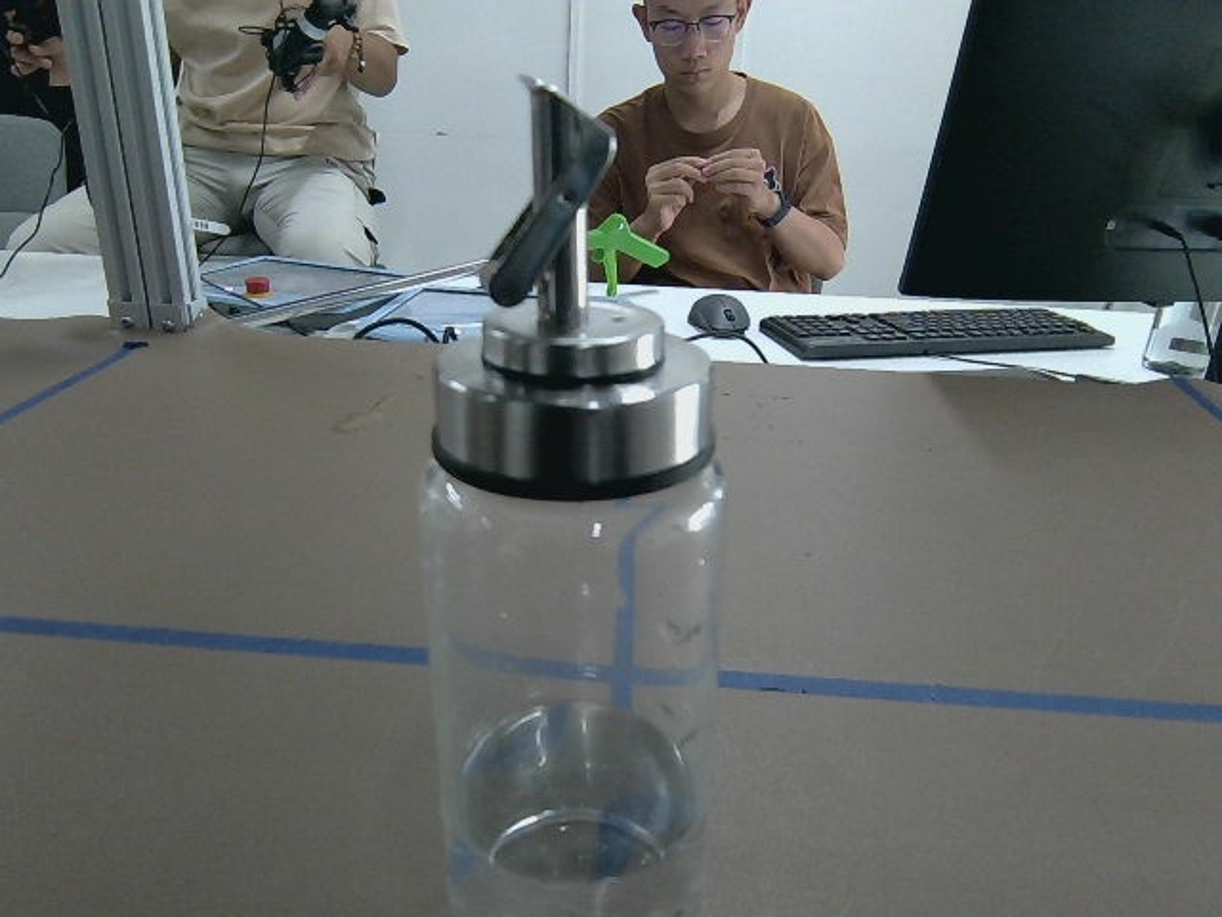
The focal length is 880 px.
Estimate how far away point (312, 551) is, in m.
0.414
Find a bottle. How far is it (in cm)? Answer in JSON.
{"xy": [575, 491], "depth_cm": 14.4}
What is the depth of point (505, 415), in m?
0.142
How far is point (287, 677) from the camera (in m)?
0.330
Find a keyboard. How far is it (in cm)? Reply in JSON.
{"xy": [860, 335], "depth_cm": 108.9}
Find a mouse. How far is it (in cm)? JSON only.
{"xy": [715, 314], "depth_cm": 114.4}
